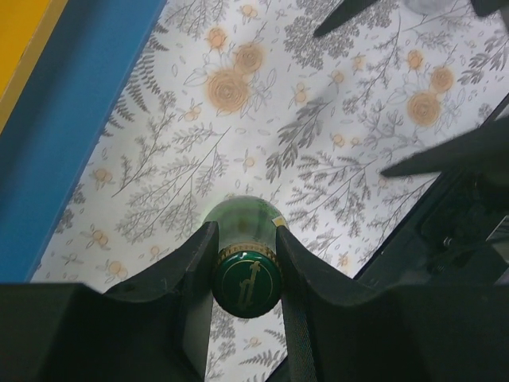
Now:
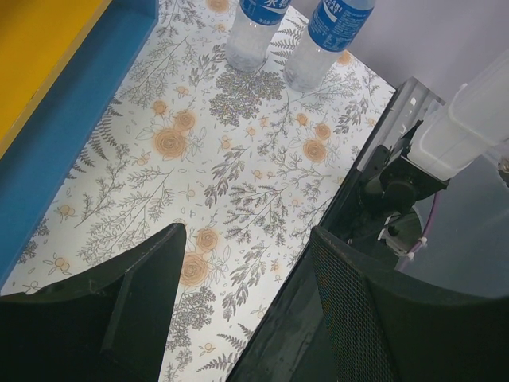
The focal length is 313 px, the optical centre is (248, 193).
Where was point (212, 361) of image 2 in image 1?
[257, 356]
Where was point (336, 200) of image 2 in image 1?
[437, 183]
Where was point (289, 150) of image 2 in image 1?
[388, 108]
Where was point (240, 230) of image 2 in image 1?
[306, 213]
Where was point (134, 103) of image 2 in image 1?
[184, 31]
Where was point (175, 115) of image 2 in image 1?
[236, 51]
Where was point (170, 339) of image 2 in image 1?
[213, 329]
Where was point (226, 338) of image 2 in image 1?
[274, 335]
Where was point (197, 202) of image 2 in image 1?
[256, 174]
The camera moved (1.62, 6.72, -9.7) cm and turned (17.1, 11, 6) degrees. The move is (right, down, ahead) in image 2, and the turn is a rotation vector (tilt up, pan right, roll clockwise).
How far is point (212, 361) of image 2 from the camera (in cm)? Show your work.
Match in image 1: (257, 356)
Lens distortion: small
With the camera's turn undone = (257, 356) rotated by (-17.1, -11, -6) degrees = (218, 505)
Shift in y = 505 - 361 = 144 px
Pixels from centre = 505 - 193 = 312 px
Depth = (focal length · move down - pixels from centre · move ahead) / shift = (313 · 6.72 - 312 · (-9.7)) / 144 = (2103.36 - (-3026.4)) / 144 = 5129.76 / 144 = 35.6 cm
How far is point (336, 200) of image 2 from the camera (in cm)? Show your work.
Match in image 1: (437, 183)
Lens distortion: small
With the camera's turn undone = (437, 183) rotated by (-17.1, -11, -6) degrees = (369, 259)
Shift in y = 259 - 200 = 59 px
Pixels from centre = 259 - 193 = 66 px
Depth = (focal length · move down - pixels from centre · move ahead) / shift = (313 · 6.72 - 66 · (-9.7)) / 59 = (2103.36 - (-640.2)) / 59 = 2743.56 / 59 = 46.5 cm
